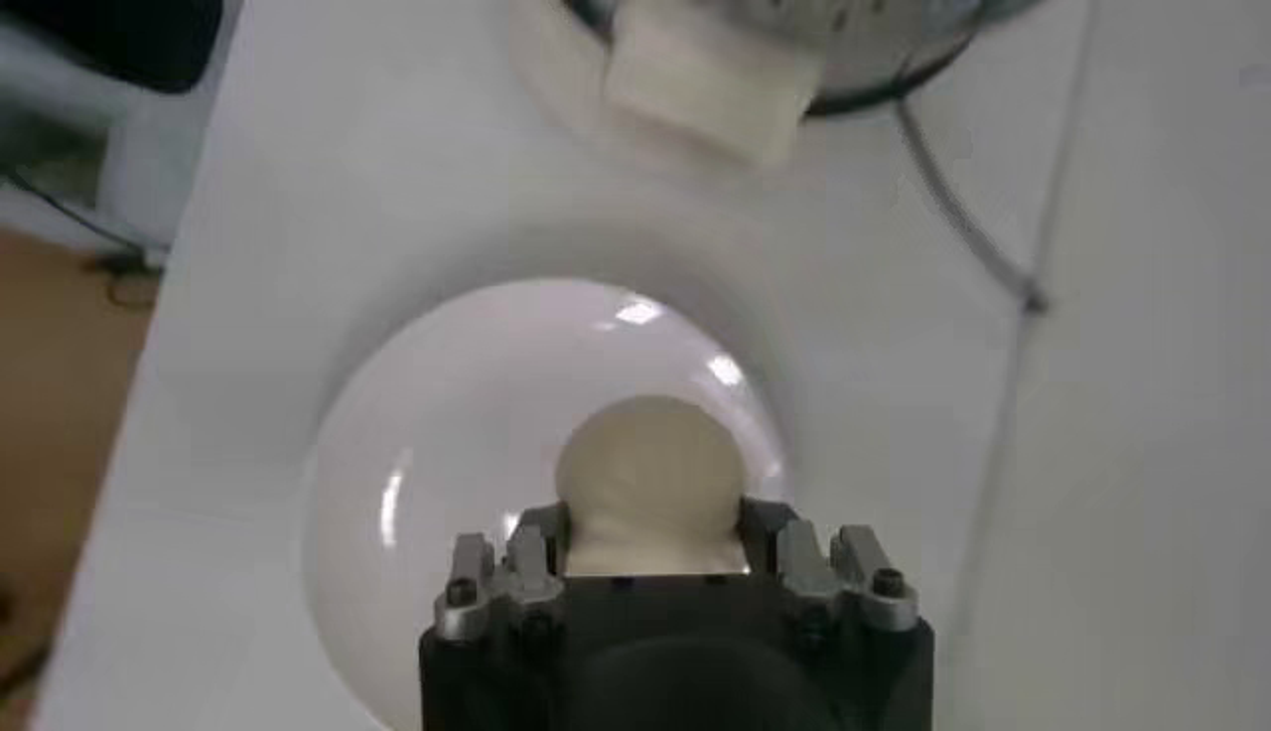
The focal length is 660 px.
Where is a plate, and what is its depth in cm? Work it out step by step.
Position in the image: (418, 477)
Edge pixels: (308, 590), (713, 340)
Span in pixels = sqrt((713 - 308)^2 + (590 - 340)^2) = 476 px
Physical span: about 29.6 cm
Depth = focal length * physical span / span in pixels = 660 * 29.6 / 476 = 41.0 cm
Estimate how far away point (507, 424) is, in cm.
43.5
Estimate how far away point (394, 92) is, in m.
0.422
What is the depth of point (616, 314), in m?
0.432
